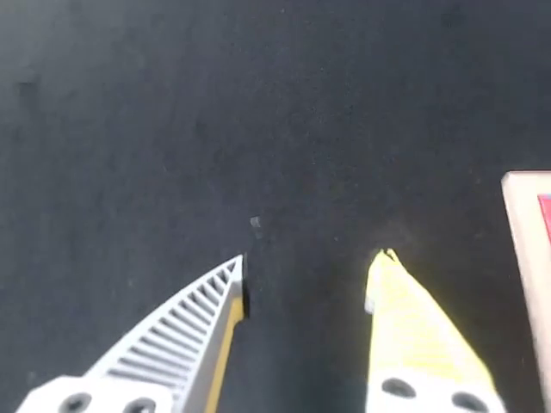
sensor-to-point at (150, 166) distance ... 8.2 inches
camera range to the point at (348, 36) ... 9.2 inches
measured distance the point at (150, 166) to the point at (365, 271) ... 4.8 inches
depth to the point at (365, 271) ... 6.7 inches
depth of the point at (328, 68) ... 8.8 inches
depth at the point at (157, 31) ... 10.0 inches
